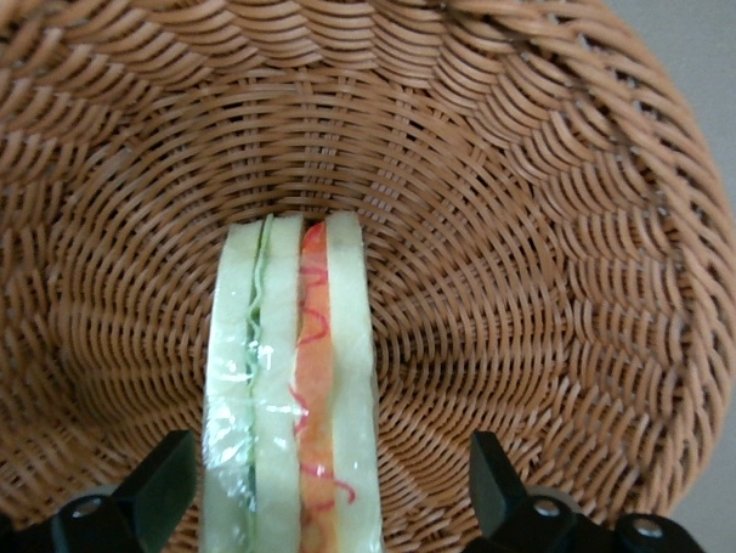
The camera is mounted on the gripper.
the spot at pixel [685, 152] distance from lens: 12.7 centimeters
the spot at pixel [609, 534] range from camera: 10.0 centimeters
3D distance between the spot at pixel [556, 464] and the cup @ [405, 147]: Can't see any cup
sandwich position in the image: [292, 393]
